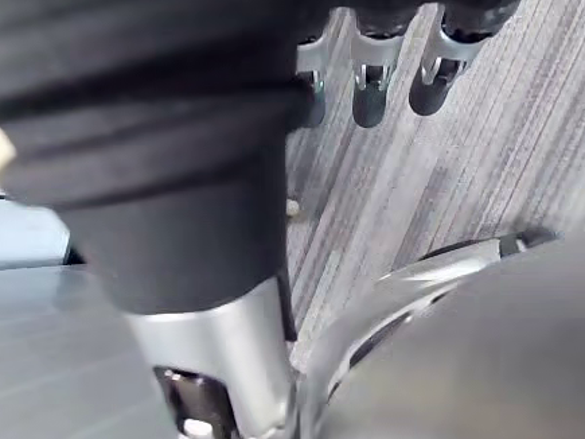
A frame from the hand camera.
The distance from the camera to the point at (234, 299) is 6.5 cm.
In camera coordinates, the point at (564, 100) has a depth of 49.2 cm.
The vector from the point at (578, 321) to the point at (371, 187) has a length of 51.0 cm.
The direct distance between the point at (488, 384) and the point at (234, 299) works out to 6.4 cm.
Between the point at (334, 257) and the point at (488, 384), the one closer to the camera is the point at (488, 384).
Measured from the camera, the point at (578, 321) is 9.0 cm away.
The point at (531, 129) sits 50.7 cm from the camera.
